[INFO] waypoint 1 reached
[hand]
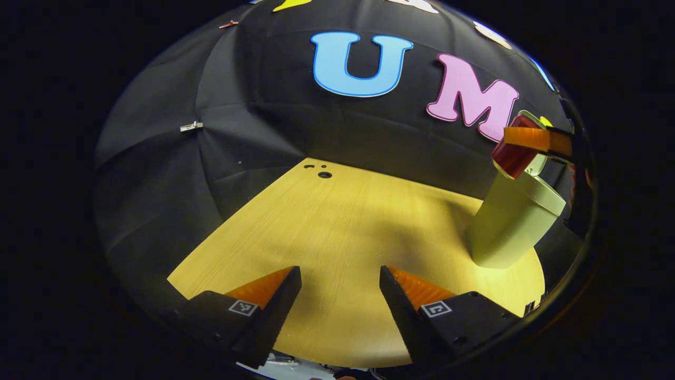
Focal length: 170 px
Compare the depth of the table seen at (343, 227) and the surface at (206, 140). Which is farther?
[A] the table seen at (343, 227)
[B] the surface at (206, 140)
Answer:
B
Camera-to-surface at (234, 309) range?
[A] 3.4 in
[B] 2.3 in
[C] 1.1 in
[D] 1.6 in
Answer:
B
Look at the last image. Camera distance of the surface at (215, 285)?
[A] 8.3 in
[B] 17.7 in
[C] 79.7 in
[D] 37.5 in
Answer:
A
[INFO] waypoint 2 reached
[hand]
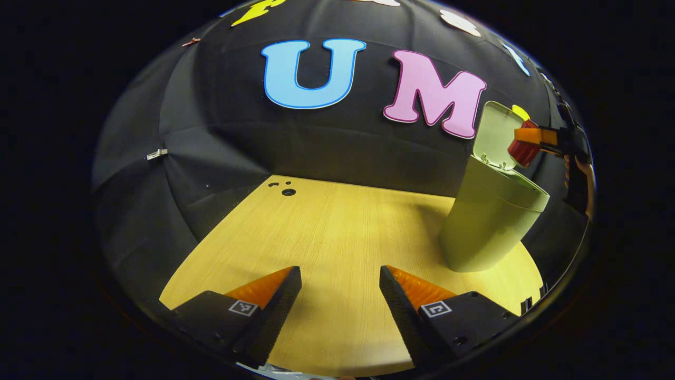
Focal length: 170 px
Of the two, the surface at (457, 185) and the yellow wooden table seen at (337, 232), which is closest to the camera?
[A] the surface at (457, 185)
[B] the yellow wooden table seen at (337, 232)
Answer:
B
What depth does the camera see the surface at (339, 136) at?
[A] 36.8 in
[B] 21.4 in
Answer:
B
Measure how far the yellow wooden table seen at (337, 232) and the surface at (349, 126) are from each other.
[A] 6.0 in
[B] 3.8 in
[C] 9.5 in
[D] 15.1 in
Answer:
D
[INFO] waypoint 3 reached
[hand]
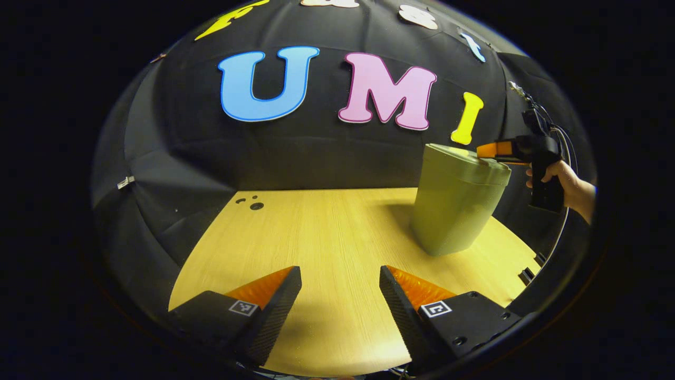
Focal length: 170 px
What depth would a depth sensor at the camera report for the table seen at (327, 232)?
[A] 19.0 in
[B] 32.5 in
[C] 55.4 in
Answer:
A
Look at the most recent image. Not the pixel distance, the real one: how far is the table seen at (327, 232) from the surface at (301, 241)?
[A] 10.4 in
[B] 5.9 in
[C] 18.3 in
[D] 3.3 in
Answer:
D
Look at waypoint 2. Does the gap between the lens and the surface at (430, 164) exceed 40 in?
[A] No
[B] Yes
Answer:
A
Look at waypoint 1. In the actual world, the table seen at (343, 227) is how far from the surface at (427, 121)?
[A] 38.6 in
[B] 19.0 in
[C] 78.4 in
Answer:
B
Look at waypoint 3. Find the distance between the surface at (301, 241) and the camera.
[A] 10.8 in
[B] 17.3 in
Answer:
B
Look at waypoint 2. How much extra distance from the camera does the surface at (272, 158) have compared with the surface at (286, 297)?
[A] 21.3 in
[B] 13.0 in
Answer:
A
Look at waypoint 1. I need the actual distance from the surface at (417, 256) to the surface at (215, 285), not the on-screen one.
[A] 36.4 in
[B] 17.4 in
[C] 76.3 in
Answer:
B
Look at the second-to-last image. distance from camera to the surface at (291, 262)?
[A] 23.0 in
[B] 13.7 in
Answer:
B
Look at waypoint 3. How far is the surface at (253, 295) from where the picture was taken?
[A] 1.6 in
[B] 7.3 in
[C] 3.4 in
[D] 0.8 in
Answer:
C
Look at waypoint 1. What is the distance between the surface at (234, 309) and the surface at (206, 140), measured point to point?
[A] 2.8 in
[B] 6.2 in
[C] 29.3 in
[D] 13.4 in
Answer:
C
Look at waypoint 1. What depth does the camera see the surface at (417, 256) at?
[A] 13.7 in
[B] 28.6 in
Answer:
A
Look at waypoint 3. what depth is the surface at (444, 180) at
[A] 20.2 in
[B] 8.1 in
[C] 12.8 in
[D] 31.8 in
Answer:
C
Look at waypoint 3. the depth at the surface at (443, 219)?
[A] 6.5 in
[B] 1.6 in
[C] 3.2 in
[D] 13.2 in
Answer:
D
